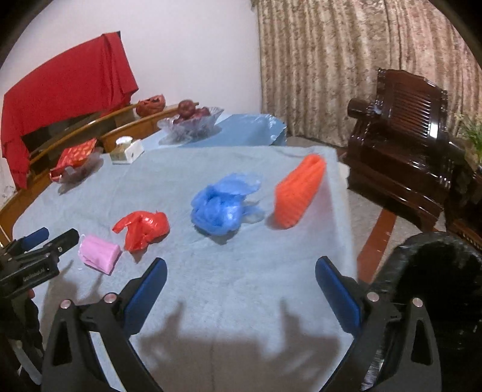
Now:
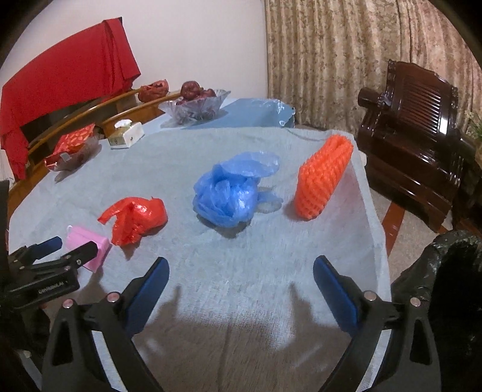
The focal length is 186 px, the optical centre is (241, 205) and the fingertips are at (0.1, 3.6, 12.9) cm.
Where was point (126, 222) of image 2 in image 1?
[136, 232]
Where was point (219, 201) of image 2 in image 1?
[212, 214]
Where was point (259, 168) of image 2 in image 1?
[243, 187]
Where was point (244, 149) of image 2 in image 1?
[234, 167]
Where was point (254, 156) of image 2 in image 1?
[240, 177]
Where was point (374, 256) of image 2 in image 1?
[339, 256]
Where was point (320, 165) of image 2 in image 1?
[293, 183]
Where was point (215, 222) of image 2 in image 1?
[209, 231]
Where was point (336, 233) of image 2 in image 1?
[310, 238]
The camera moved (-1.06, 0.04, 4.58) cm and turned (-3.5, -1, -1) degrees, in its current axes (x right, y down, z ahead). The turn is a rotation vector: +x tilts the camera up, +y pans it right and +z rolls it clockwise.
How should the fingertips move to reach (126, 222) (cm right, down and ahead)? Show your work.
In image 1: (136, 232)
Lens distortion: large, but it mostly cancels out here
Corrected for the turn = (136, 232) rotated by (3.5, 1, 1) degrees = (141, 219)
Disparity in x = 141 - 126 = 15 px
Pixels from centre = 141 - 241 = -100 px
Depth = (focal length * move right - pixels from centre * move ahead) / disparity = (186 * (-1.06) - (-100) * 4.58) / 15 = (-197.16 - (-458)) / 15 = 260.84 / 15 = 17.4 cm
Right of the camera ≈ -12.6 cm
Down from the camera ≈ 1.8 cm
Offset = (right, down, depth) - fingertips = (-12.6, 1.8, 17.4) - (0.1, 3.6, 12.9) = (-12.7, -1.8, 4.5) cm
Between the fingers? no
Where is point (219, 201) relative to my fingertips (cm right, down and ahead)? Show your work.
In image 1: (212, 214)
Lens distortion: small
Corrected for the turn = (212, 214) rotated by (3.5, 1, 1) degrees = (215, 202)
Disparity in x = 215 - 219 = -4 px, too small to triangulate
Estimated depth ≈ 18.3 cm
Right of the camera = (x - centre x) * depth / focal length = (219 - 241) * 18.3 / 186 = -2.2 cm
Down from the camera = (y - centre y) * depth / focal length = (201 - 205) * 18.3 / 186 = -0.4 cm
Offset = (right, down, depth) - fingertips = (-2.2, -0.4, 18.3) - (0.1, 3.6, 12.9) = (-2.3, -4.0, 5.4) cm
Between the fingers? no
